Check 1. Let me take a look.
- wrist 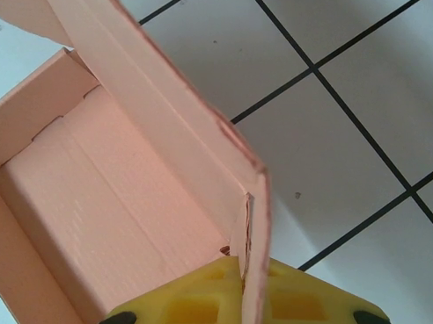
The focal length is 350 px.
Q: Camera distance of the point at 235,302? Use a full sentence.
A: The point at 235,302 appears at a camera distance of 6.7 centimetres.
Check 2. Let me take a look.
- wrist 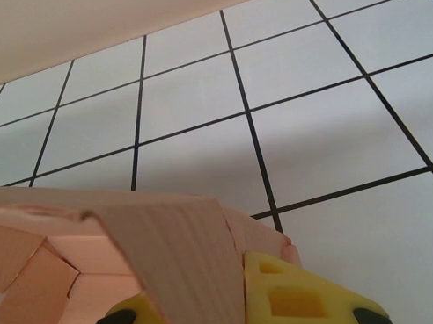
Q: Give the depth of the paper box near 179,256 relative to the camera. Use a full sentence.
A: The camera sees the paper box near 179,256 at a depth of 5.6 centimetres.
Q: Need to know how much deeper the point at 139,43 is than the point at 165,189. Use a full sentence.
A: Taking the point at 165,189 as the reference, the point at 139,43 is farther away by 16.6 centimetres.
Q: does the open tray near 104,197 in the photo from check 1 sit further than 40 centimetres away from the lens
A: no
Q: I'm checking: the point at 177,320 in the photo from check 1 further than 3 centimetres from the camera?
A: yes
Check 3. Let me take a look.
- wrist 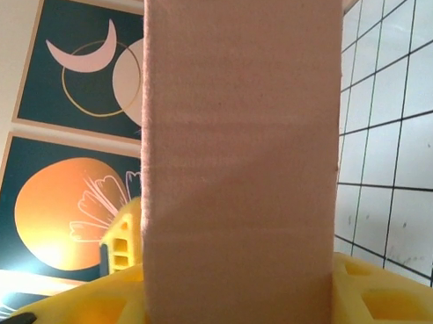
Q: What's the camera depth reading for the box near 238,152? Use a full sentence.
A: The range from the camera to the box near 238,152 is 7.0 centimetres.
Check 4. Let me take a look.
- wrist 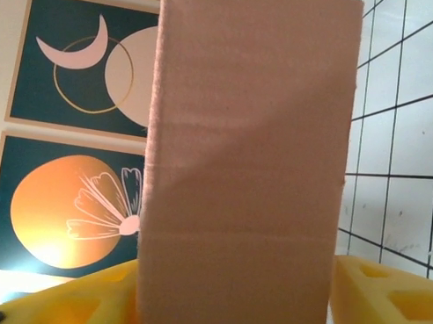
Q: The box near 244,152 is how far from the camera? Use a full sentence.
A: The box near 244,152 lies at roughly 7.4 centimetres from the camera.
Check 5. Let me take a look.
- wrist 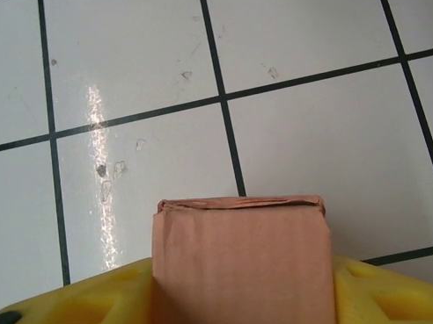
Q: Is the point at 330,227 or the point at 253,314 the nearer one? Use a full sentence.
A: When the point at 330,227 and the point at 253,314 are compared by distance to the camera, the closer is the point at 253,314.
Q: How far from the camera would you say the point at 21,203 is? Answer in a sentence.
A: The distance between the camera and the point at 21,203 comes out to 19.8 centimetres.
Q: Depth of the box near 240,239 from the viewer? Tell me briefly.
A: The box near 240,239 sits 8.1 centimetres from the camera.
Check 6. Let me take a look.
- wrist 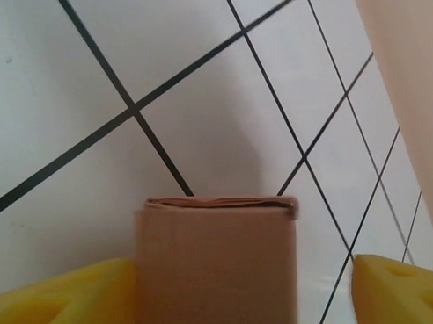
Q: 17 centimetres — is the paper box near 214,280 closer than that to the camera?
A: yes
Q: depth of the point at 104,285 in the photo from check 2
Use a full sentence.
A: From the lens, the point at 104,285 in the photo from check 2 is about 21.6 centimetres away.
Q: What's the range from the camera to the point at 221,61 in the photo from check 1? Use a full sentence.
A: From the lens, the point at 221,61 in the photo from check 1 is about 23.6 centimetres away.
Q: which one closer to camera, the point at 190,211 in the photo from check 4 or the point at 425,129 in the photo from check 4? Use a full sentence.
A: Between the point at 190,211 in the photo from check 4 and the point at 425,129 in the photo from check 4, the one that comes first in depth is the point at 190,211 in the photo from check 4.
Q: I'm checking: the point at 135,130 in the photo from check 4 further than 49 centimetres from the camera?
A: yes
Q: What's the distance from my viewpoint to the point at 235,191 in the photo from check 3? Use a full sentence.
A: In camera coordinates, the point at 235,191 in the photo from check 3 has a depth of 7.0 centimetres.
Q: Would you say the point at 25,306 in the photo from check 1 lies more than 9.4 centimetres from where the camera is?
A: yes
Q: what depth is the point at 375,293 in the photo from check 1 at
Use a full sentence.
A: Relative to the camera, the point at 375,293 in the photo from check 1 sits at a depth of 20.2 centimetres.
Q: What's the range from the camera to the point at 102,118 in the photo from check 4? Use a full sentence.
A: From where the picture was taken, the point at 102,118 in the photo from check 4 is about 82.7 centimetres away.
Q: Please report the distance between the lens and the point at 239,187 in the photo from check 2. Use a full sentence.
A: Looking through the camera, the point at 239,187 in the photo from check 2 is about 24.1 centimetres away.
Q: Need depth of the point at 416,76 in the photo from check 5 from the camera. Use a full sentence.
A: The distance from the camera to the point at 416,76 in the photo from check 5 is 17.8 centimetres.
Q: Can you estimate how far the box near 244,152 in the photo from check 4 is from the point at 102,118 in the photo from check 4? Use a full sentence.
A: The point at 102,118 in the photo from check 4 and the box near 244,152 in the photo from check 4 sit about 80.8 centimetres from each other.
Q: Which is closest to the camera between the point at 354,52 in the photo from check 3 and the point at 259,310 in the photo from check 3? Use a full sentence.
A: Measured from the camera, the closer of the point at 354,52 in the photo from check 3 and the point at 259,310 in the photo from check 3 is the point at 259,310 in the photo from check 3.
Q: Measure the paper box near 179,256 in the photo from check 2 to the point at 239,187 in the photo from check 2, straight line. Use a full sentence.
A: In the real scene, the paper box near 179,256 in the photo from check 2 and the point at 239,187 in the photo from check 2 are separated by 18.6 centimetres, point to point.
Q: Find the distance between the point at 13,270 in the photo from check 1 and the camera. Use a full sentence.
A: The point at 13,270 in the photo from check 1 appears at a camera distance of 20.5 centimetres.
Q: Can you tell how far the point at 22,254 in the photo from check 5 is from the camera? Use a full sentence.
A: The camera sees the point at 22,254 in the photo from check 5 at a depth of 19.4 centimetres.
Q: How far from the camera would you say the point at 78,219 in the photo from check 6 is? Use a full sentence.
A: The point at 78,219 in the photo from check 6 is at a depth of 13.9 centimetres.
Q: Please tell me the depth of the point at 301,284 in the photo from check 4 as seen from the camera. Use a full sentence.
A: The point at 301,284 in the photo from check 4 has a depth from the camera of 7.8 centimetres.
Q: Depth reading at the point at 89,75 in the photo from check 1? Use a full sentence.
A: The range from the camera to the point at 89,75 in the photo from check 1 is 22.3 centimetres.
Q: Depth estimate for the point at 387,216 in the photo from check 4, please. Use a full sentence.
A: The distance between the lens and the point at 387,216 in the photo from check 4 is 47.5 centimetres.
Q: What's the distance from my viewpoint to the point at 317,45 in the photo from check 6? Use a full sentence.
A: The distance from the camera to the point at 317,45 in the photo from check 6 is 28.4 centimetres.
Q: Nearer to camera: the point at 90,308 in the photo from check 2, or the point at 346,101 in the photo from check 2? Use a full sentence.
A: Looking at the point at 90,308 in the photo from check 2 and the point at 346,101 in the photo from check 2, the camera sits closer to the point at 90,308 in the photo from check 2.
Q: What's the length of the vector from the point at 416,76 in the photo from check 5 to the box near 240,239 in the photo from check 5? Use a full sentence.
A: Measured in 3D, the distance from the point at 416,76 in the photo from check 5 to the box near 240,239 in the photo from check 5 is 15.4 centimetres.
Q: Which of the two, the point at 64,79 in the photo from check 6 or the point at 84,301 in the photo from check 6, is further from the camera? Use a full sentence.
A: Of the point at 64,79 in the photo from check 6 and the point at 84,301 in the photo from check 6, the more distant from the viewpoint is the point at 64,79 in the photo from check 6.
